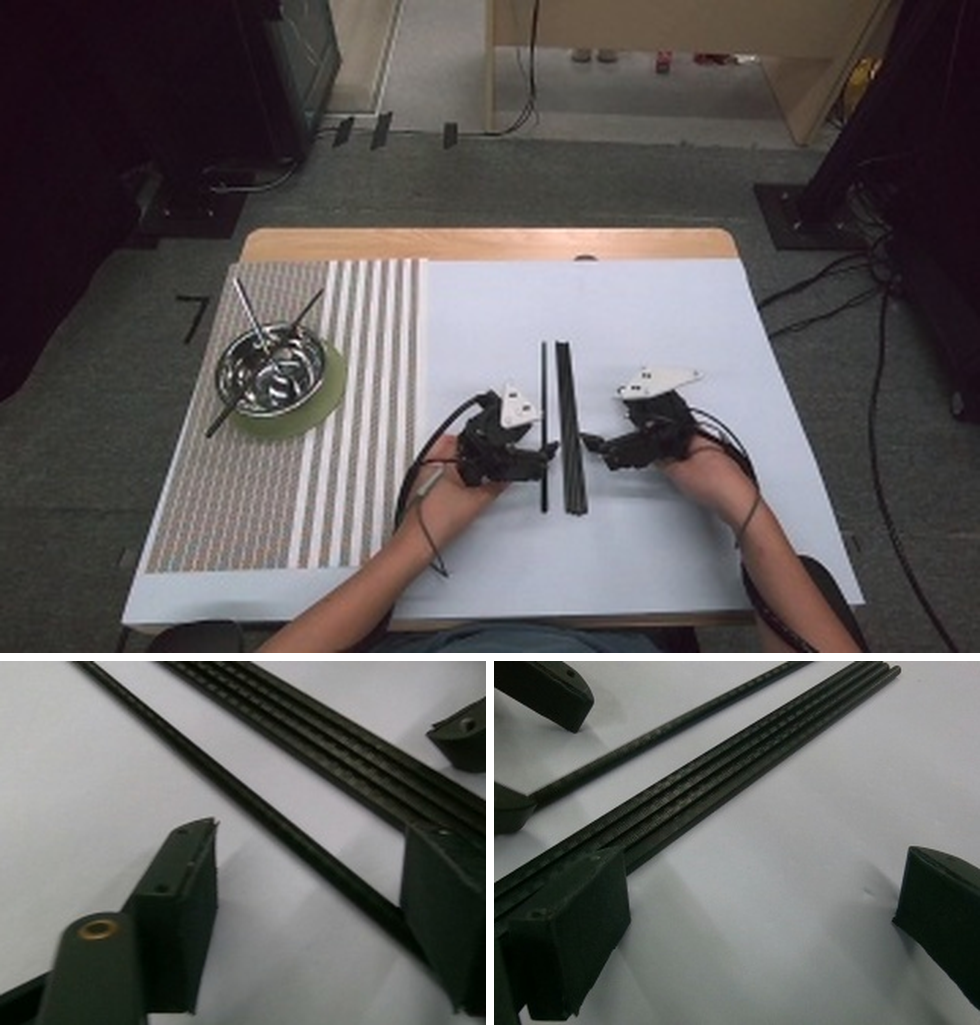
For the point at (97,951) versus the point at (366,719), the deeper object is the point at (366,719).
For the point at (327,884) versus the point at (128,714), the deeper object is the point at (128,714).
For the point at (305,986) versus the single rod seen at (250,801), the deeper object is the single rod seen at (250,801).
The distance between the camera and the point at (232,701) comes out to 14.0cm.
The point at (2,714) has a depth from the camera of 14.3cm.
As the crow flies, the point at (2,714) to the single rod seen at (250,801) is 8.8cm.
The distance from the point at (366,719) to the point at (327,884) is 6.2cm.
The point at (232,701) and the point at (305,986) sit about 9.1cm from each other.
